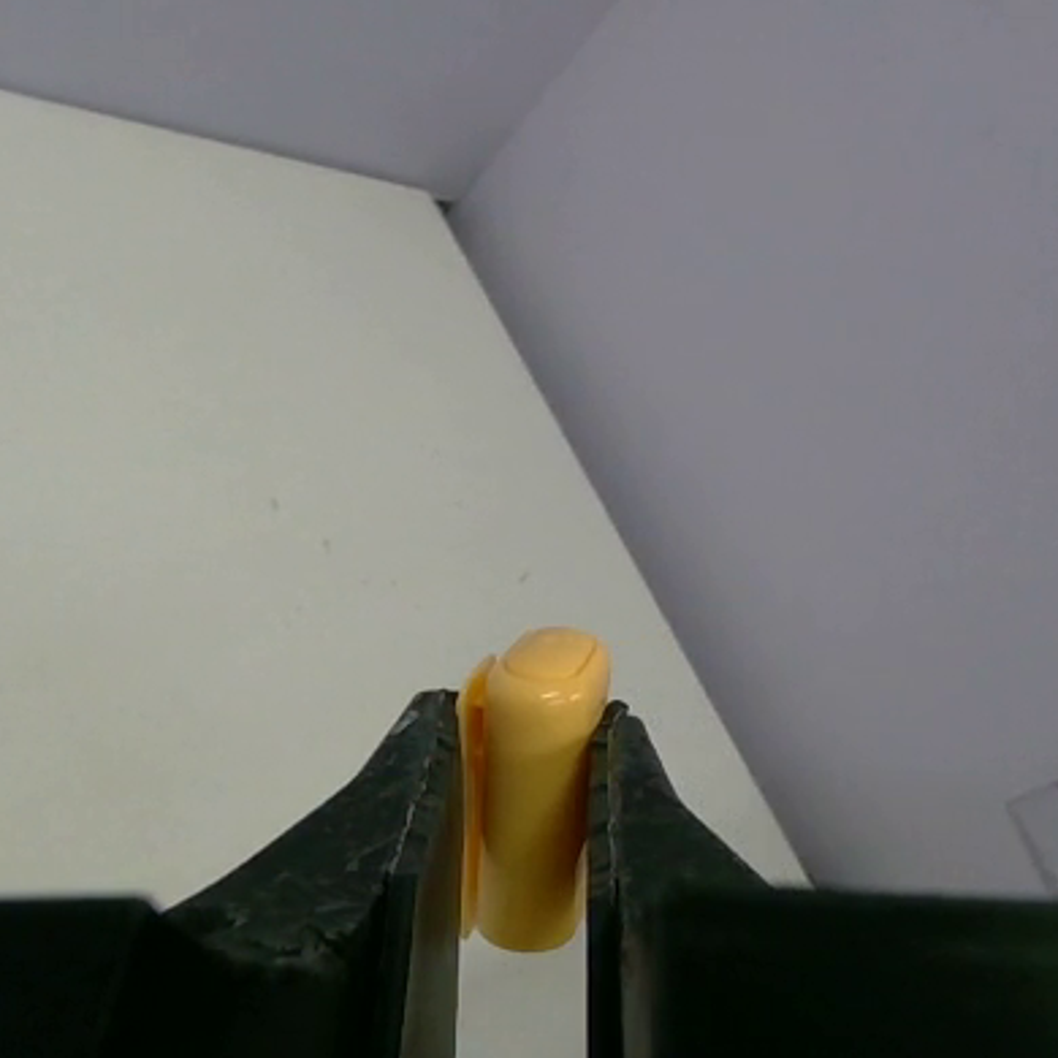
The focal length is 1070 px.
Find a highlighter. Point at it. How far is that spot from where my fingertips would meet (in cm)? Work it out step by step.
Where the fingertips would meet: pixel (531, 731), depth ~ 14.9 cm
Highlighter: pixel (530, 698), depth ~ 13.2 cm
Forward = object depth - fingertip depth = 13.2 - 14.9 = -1.7 cm
Right of the fingertips ~ 0.1 cm
Down from the fingertips ~ -0.6 cm
Total distance = sqrt(forward**2 + right**2 + down**2) = sqrt((-1.7)**2 + 0.1**2 + (-0.6)**2) = 1.8 cm
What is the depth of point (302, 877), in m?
0.085
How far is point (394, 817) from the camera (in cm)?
10.0
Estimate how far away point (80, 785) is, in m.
0.441
